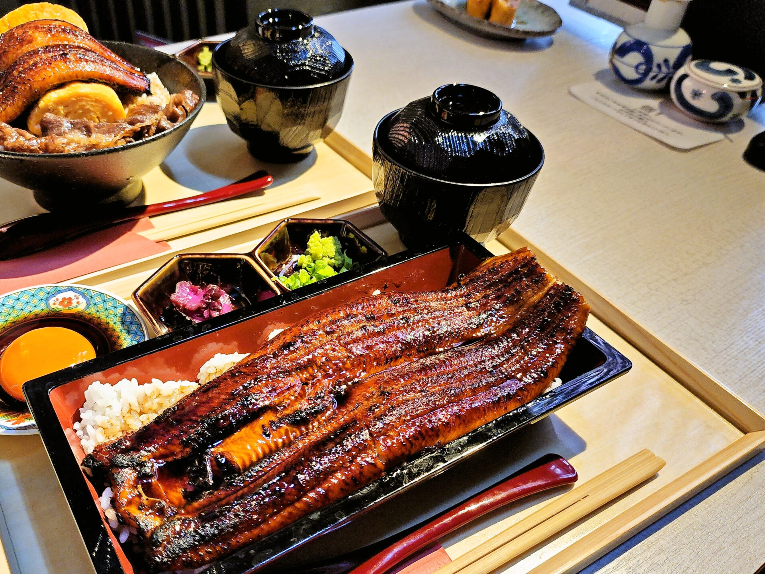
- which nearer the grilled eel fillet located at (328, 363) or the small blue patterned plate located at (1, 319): the grilled eel fillet
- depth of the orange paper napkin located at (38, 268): 37.8 cm
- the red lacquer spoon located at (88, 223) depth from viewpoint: 39.8 cm
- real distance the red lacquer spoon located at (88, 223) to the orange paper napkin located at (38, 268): 3.9 cm
